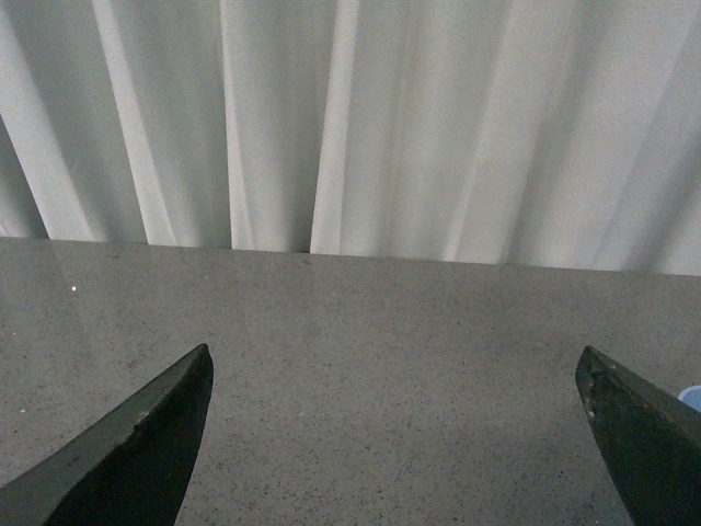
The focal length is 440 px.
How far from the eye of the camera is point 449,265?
0.654 m

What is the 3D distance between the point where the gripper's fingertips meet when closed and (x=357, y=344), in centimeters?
40.4

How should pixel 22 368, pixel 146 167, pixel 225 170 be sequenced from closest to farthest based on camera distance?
pixel 22 368, pixel 146 167, pixel 225 170

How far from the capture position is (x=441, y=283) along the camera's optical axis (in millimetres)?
615

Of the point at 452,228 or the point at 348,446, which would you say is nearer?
the point at 348,446

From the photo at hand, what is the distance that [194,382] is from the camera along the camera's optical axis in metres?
0.088

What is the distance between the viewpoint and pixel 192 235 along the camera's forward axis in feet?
2.222

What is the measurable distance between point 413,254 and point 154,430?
2.067ft

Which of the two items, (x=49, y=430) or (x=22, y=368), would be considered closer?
(x=49, y=430)

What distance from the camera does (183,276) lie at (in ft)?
2.010

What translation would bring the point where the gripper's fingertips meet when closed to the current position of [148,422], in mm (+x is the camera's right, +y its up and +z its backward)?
(-43, -4, 29)

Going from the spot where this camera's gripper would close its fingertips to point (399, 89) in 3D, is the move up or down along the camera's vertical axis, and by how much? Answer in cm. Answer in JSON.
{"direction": "up", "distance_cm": 24.4}

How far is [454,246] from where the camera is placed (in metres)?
0.653

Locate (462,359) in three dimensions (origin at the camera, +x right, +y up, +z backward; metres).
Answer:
(0.124, -0.100, -0.482)

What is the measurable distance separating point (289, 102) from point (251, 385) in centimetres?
35.4

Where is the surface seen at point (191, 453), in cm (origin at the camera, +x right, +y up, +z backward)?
(-3.3, -3.8, -8.9)

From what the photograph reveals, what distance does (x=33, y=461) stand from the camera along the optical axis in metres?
0.363

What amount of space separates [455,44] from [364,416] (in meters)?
0.432

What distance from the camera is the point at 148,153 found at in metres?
0.576

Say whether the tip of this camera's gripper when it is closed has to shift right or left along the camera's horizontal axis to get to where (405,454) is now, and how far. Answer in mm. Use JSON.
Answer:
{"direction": "right", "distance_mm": 40}

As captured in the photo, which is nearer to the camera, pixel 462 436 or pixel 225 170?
pixel 462 436

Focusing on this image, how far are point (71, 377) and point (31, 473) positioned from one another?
1.508ft

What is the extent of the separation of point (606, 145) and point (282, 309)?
0.461m

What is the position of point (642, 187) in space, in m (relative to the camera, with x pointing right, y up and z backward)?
(0.398, 0.111, -0.590)

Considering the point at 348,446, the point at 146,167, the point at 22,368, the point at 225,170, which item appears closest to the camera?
the point at 348,446

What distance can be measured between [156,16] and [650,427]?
0.603 m

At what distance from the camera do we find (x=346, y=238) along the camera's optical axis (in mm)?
654
